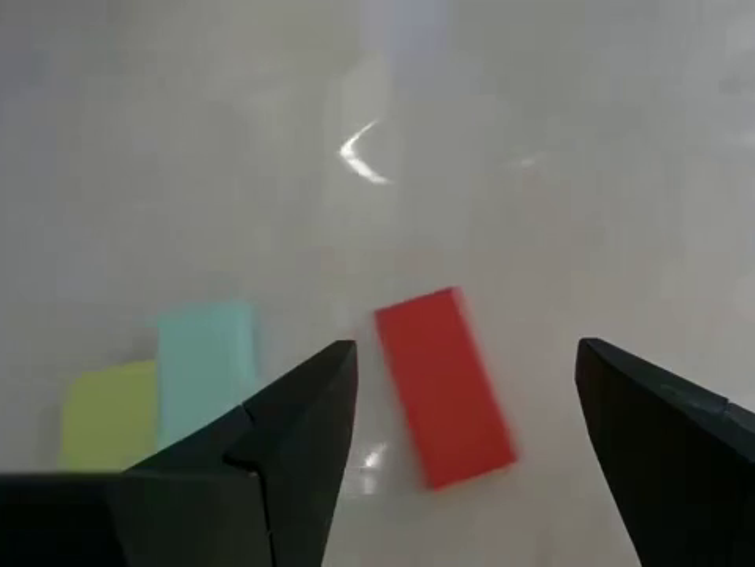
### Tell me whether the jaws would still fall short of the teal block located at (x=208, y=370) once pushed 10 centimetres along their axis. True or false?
false

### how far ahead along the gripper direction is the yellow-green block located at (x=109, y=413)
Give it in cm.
3.7 centimetres

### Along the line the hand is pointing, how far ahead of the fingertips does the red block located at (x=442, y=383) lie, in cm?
4.6 centimetres

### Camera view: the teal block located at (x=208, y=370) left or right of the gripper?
left

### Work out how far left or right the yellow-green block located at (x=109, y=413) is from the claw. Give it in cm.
left by 11.1 centimetres

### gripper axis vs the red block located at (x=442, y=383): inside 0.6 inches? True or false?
false

